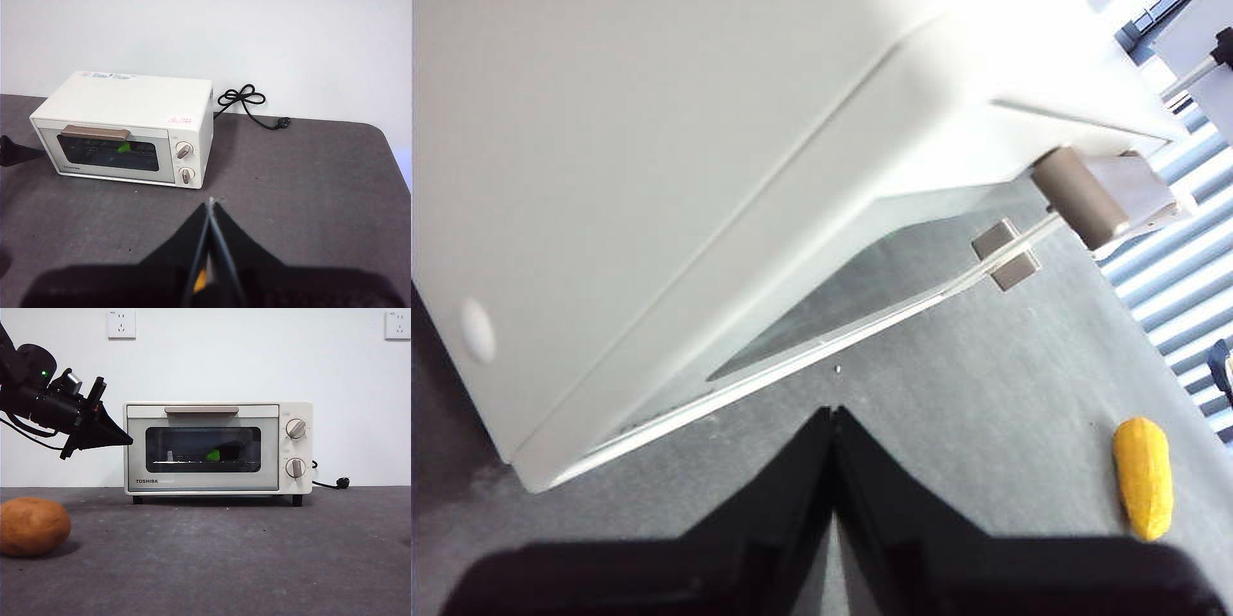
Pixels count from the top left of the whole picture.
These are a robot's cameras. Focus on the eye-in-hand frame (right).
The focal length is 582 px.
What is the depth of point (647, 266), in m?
0.127
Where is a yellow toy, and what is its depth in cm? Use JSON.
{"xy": [1143, 479], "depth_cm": 50.2}
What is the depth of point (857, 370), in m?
0.362
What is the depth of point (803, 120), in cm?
9.6
